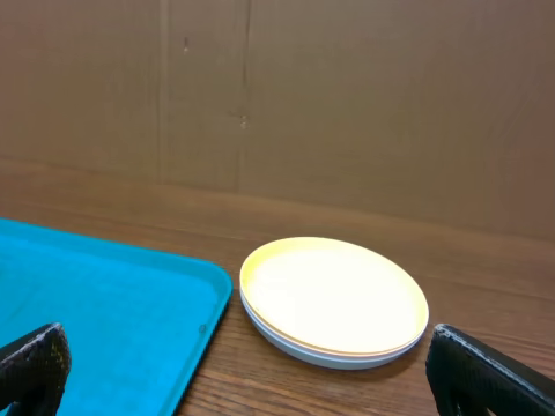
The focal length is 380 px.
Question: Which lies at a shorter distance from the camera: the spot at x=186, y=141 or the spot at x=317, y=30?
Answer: It's the spot at x=317, y=30.

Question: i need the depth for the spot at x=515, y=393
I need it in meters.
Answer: About 0.069 m from the camera.

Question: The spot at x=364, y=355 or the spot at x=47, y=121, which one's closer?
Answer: The spot at x=364, y=355 is closer.

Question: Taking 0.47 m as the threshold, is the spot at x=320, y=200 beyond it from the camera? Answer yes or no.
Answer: yes

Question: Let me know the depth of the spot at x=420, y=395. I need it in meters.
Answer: The camera is 0.314 m from the spot at x=420, y=395.

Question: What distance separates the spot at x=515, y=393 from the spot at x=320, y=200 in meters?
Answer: I get 0.580 m.

